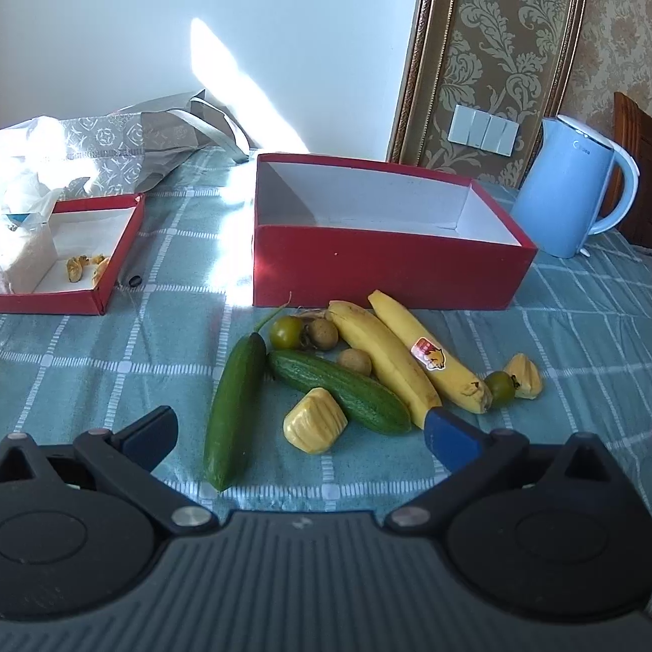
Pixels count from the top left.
1. Starting a slow downward pan at the top of the picture, which would a viewer see before the other: the blue kettle or the green tomato located at (287, 331)?
The blue kettle.
2. If the picture loses rows of pixels from its bottom, does the long-stemmed cucumber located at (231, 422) outlast the blue kettle?
No.
3. Suppose a laser rangefinder on the camera measures both. Which reflection returns later, the long-stemmed cucumber or the blue kettle?
The blue kettle.
4. To push the long-stemmed cucumber away from the blue kettle, should I put my hand on the right or left side of the long-stemmed cucumber, as seen from the camera?
Right.
5. Facing the camera, which way do I nudge the long-stemmed cucumber so it gets nearer the blue kettle, my right or left?
Left.
